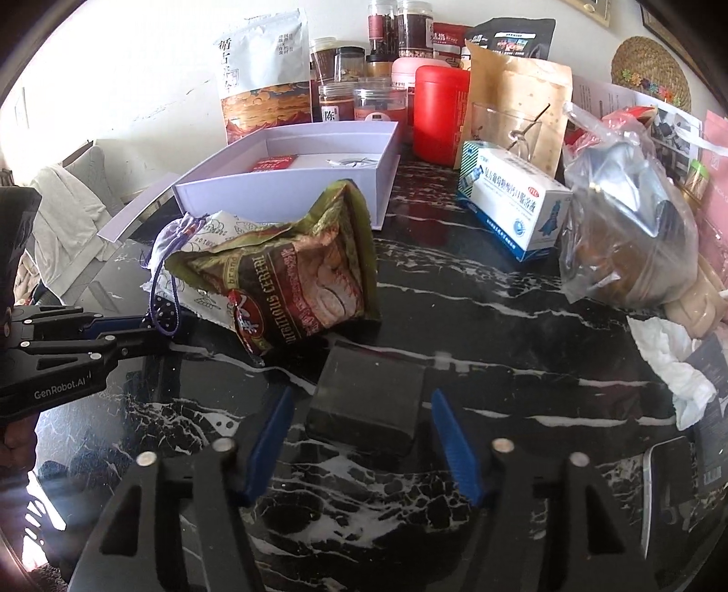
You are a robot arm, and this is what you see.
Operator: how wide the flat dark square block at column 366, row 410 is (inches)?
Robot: I'd say 1.6 in.
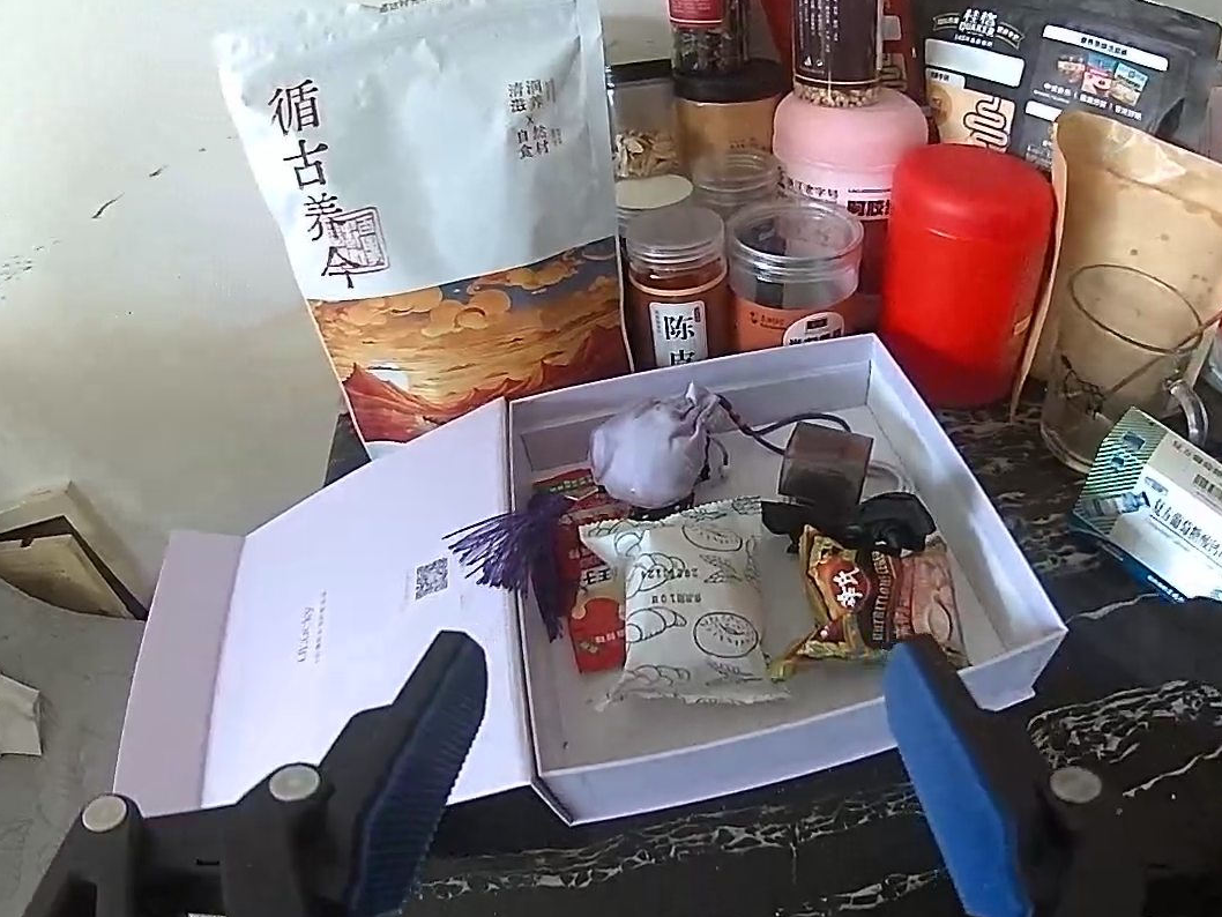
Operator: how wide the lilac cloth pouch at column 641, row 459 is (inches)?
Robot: I'd say 2.6 in.
